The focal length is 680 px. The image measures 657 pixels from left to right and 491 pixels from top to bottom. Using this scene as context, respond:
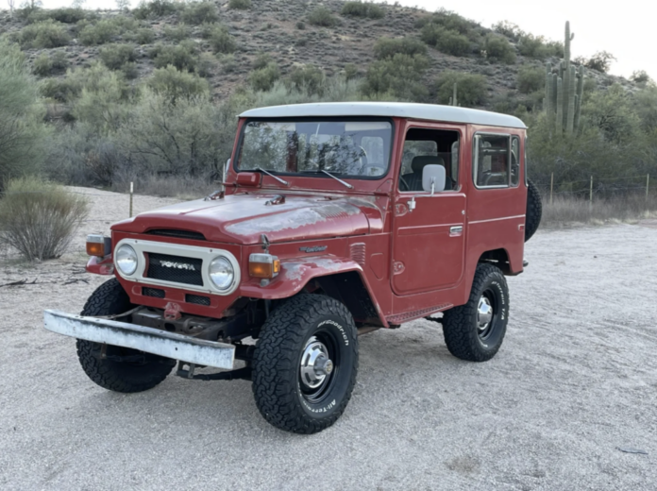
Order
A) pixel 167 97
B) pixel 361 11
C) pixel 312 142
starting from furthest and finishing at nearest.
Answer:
pixel 361 11 > pixel 167 97 > pixel 312 142

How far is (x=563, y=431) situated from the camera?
4.51m

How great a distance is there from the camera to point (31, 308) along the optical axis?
25.4 ft

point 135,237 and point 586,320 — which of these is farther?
point 586,320

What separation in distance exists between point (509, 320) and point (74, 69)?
131 ft

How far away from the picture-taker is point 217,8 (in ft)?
178

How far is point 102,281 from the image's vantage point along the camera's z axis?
9.23 m

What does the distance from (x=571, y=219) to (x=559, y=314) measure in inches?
451

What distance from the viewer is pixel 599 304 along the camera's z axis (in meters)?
8.62

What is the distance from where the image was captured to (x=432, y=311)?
5.44m

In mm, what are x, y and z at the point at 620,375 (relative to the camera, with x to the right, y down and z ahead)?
(2490, 1106, 5777)

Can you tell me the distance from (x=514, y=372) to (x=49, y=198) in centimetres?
788

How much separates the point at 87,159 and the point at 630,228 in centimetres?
1768

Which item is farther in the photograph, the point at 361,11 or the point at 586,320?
the point at 361,11

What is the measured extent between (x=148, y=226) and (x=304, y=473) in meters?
1.84

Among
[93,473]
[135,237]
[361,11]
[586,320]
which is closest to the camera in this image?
[93,473]

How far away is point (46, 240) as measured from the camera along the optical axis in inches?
417

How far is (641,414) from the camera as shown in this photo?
486cm

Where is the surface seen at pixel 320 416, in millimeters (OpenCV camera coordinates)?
(-51, 1092, 4320)

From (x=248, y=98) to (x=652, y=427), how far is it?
24.7 m

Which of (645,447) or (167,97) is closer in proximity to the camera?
(645,447)

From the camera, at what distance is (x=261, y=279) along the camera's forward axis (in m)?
4.07

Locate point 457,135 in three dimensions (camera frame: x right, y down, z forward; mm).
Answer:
(1070, -913, 5629)
